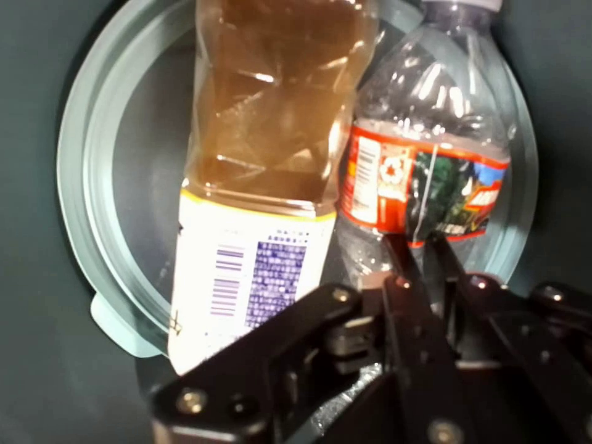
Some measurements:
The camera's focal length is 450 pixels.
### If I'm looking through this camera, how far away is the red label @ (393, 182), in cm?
16.3 cm.

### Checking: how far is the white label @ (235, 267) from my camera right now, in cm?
17.5 cm.

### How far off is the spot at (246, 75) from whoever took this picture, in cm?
16.0 cm.

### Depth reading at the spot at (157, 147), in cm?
22.5 cm.

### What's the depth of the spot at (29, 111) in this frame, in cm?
19.7 cm.

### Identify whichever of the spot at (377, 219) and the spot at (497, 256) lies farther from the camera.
The spot at (497, 256).

